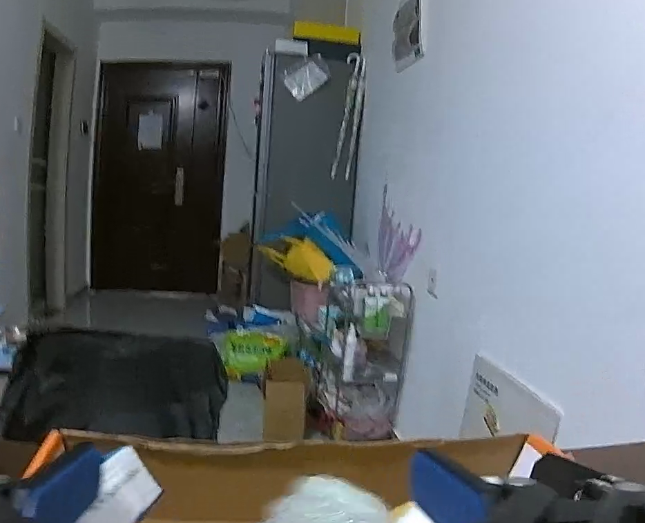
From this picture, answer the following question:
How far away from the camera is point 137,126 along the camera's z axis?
4301 millimetres

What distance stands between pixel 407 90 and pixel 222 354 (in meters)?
1.540

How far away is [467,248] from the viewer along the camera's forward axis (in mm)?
1542

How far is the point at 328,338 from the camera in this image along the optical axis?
2157mm

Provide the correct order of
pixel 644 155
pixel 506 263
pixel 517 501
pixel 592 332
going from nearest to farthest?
pixel 517 501 → pixel 644 155 → pixel 592 332 → pixel 506 263

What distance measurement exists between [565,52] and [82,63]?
3.871 meters

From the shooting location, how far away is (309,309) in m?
2.503

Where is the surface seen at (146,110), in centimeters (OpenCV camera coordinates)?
(-152.2, -138.9, 429.8)

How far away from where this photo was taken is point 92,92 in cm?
409.3

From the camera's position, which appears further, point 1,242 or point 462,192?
point 1,242

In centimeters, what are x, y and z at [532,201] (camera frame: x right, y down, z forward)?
(52.1, -15.9, 120.3)

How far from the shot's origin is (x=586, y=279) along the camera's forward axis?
3.217ft

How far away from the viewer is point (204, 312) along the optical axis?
13.305ft

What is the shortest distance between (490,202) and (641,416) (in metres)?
0.788

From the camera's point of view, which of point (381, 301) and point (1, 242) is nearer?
point (381, 301)

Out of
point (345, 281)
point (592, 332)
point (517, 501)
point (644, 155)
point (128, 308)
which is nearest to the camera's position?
point (517, 501)

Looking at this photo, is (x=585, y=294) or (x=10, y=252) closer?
(x=585, y=294)

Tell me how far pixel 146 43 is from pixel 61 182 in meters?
1.567

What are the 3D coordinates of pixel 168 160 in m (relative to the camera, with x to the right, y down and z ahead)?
(-1.343, -0.921, 4.395)

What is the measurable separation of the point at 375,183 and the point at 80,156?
2669 mm

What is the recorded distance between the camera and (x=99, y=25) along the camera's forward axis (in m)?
4.043

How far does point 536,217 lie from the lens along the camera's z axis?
118.9 cm

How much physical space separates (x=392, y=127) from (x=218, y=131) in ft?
8.284
